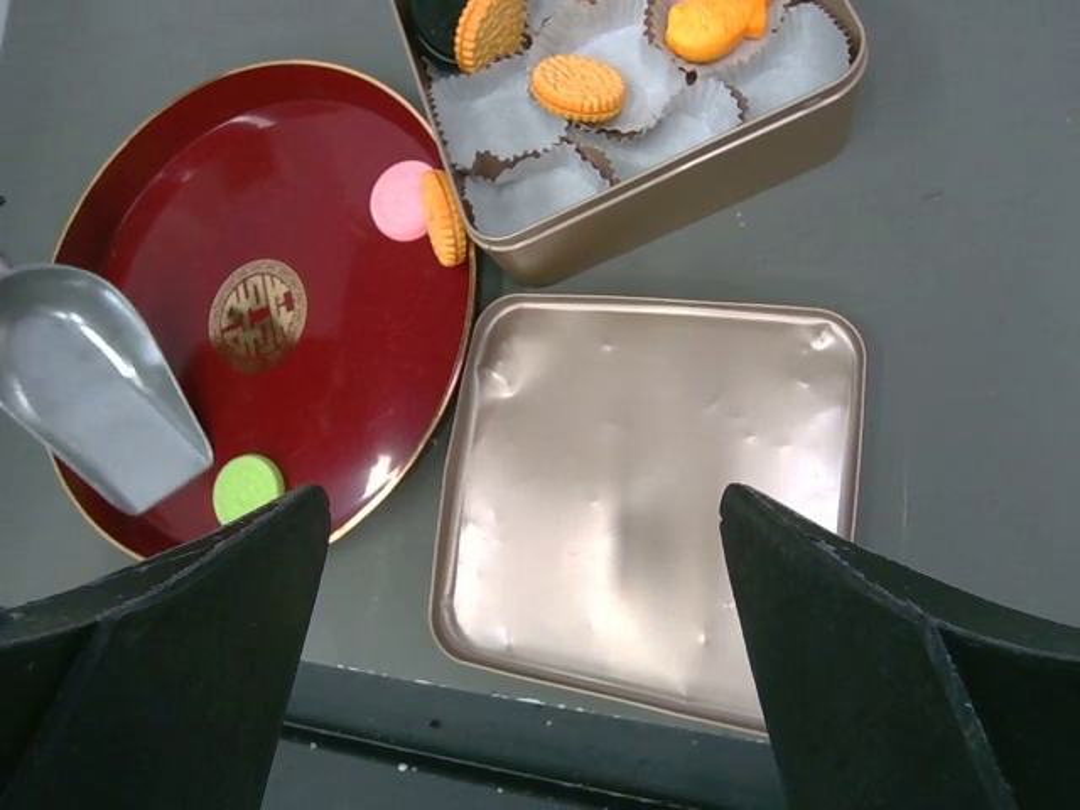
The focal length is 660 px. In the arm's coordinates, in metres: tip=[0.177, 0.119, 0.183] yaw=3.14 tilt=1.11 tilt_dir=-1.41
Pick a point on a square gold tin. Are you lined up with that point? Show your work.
Square gold tin: at (692, 194)
Going straight down, the gripper lands at: (640, 527)
Gap right in the image ≈ 0.034 m
Gap up in the image ≈ 0.148 m
Image right, in the arm's axes = (cos(yaw), sin(yaw)) = (cos(3.14), sin(3.14)) = (-1.000, 0.002)
Image up, in the arm's axes = (-sin(yaw), cos(yaw)) = (-0.002, -1.000)
Move = gap right × image right + gap up × image up = 0.034 × (-1.000, 0.002) + 0.148 × (-0.002, -1.000) = (-0.034, -0.148) m
New position = tip + move = (0.177, 0.119) + (-0.034, -0.148) = (0.143, -0.029) m
Length of the move = √((-0.034)² + (-0.148)²) = 0.152 m
Lined up (within 0.02 m)? 0.152 ≥ 0.02, so no
